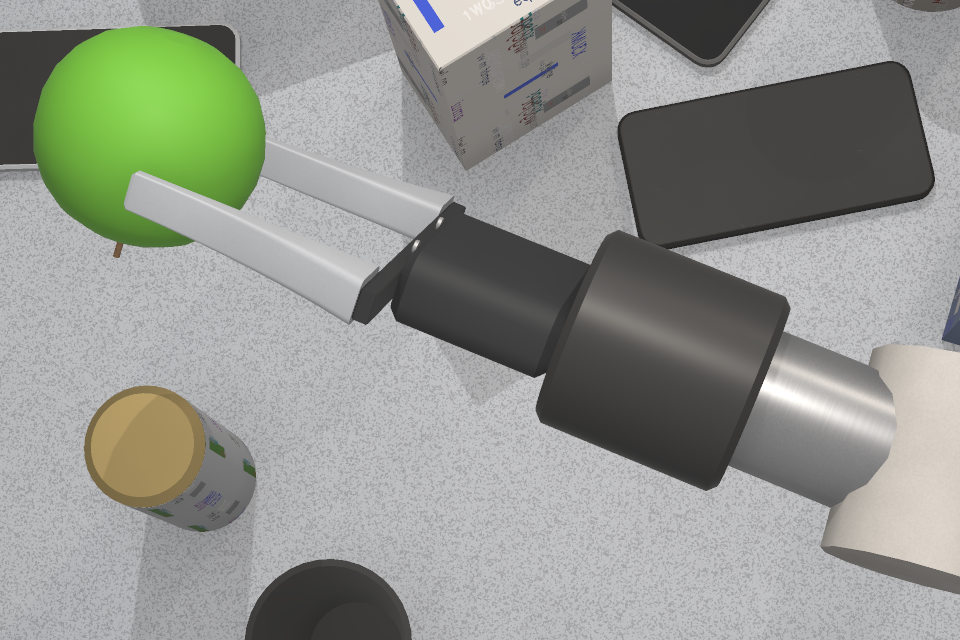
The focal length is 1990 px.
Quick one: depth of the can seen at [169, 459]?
0.853 m.
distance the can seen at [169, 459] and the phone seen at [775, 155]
0.343 m.
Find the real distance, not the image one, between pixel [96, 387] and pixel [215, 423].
0.115 m.
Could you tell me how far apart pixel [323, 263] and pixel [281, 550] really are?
0.345 m.
